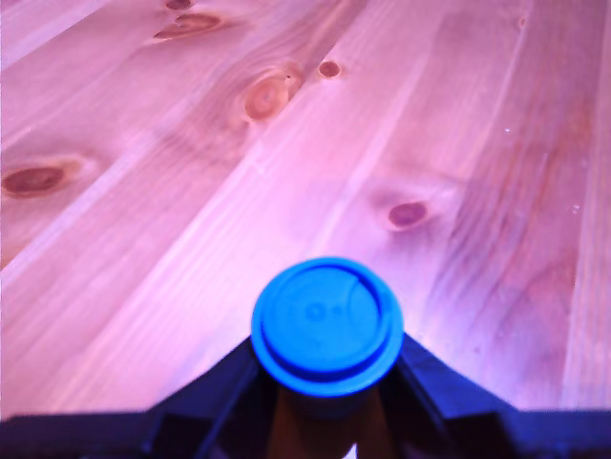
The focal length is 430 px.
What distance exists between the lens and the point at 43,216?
16.5 centimetres

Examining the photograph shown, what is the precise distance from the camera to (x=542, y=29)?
265 millimetres

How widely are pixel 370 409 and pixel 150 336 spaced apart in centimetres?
7.3

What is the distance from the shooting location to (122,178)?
0.178 m

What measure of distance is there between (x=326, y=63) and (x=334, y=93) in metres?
0.026

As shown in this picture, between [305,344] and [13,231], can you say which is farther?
[13,231]

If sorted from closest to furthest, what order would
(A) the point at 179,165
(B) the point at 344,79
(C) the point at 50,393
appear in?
(C) the point at 50,393 < (A) the point at 179,165 < (B) the point at 344,79

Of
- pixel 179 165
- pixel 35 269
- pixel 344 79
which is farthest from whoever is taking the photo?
pixel 344 79

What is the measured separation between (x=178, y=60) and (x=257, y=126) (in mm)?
66

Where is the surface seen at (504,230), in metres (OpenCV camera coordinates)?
(0.078, -0.001, 0.172)

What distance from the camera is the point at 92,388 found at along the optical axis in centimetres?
12.8

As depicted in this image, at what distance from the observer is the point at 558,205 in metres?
0.181

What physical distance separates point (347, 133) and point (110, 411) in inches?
5.74

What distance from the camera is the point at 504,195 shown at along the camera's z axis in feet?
0.601

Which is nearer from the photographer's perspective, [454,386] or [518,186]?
[454,386]

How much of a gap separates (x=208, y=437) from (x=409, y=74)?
0.695 ft

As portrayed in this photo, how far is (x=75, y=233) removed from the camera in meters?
0.161

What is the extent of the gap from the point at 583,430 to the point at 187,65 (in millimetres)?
228

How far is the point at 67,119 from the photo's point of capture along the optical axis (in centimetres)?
19.7

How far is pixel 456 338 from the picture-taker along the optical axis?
0.144 m

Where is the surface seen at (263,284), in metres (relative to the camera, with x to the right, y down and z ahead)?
(-0.016, 0.018, 0.152)

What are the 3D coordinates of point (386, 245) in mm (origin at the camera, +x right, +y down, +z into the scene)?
(30, 5, 165)

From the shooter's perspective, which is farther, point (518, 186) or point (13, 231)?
point (518, 186)
